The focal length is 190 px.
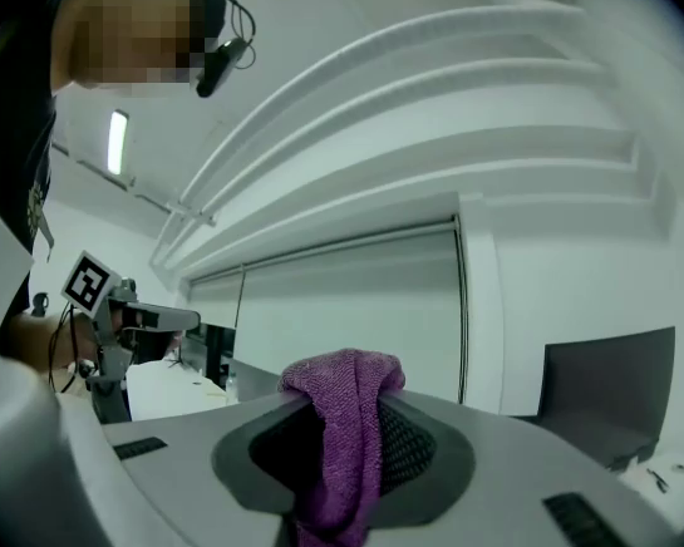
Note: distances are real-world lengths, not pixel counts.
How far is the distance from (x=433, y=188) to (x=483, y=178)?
0.221m

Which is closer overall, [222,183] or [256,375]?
[256,375]

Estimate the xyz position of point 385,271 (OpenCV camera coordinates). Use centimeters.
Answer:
(22.9, -1.1, 97.3)

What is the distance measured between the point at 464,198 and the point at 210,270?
2484 mm

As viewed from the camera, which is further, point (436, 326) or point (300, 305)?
point (300, 305)

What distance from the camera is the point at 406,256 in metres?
0.939

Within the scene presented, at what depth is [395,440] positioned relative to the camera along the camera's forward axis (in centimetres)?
6.6

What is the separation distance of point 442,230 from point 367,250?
417 mm

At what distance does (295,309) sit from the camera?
123.6 cm

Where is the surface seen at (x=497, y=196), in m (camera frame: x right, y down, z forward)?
(0.611, -0.319, 0.603)

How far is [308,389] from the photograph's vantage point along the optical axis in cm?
8.5

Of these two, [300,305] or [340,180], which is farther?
[300,305]

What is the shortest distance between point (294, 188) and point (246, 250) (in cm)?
67.6

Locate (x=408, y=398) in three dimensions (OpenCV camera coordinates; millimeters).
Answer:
(33, 62, 80)

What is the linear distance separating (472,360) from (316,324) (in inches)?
32.92

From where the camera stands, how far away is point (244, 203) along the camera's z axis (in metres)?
1.389

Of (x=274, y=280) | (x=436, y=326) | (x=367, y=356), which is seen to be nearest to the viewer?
(x=367, y=356)

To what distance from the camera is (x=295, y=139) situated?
755 mm

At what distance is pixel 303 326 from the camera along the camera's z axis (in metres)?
1.158

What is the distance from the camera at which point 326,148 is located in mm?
1044

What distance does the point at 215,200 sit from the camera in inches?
45.41

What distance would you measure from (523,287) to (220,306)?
240.0cm

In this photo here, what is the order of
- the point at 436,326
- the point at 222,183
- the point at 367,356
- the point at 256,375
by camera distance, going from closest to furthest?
the point at 367,356
the point at 436,326
the point at 256,375
the point at 222,183
